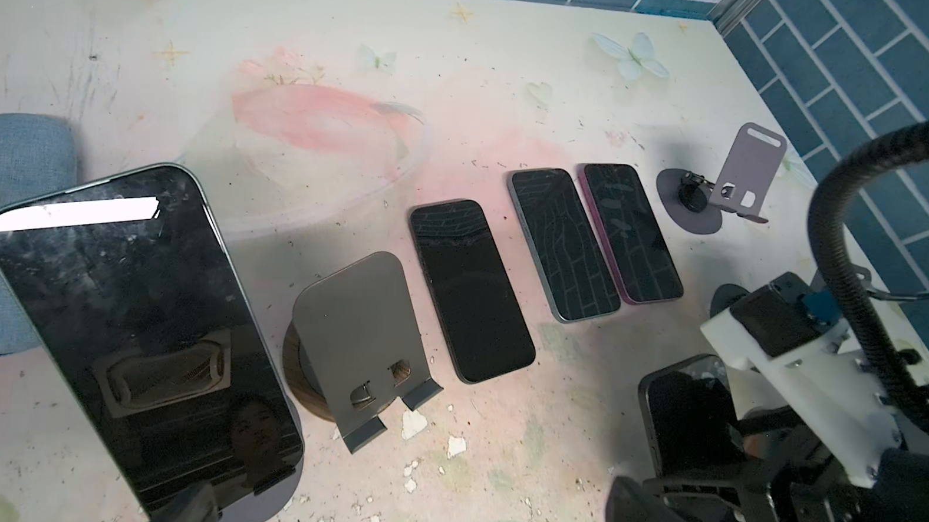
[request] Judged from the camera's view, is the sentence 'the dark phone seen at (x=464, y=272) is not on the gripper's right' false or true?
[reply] false
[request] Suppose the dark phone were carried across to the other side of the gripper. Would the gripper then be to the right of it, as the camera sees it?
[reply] yes
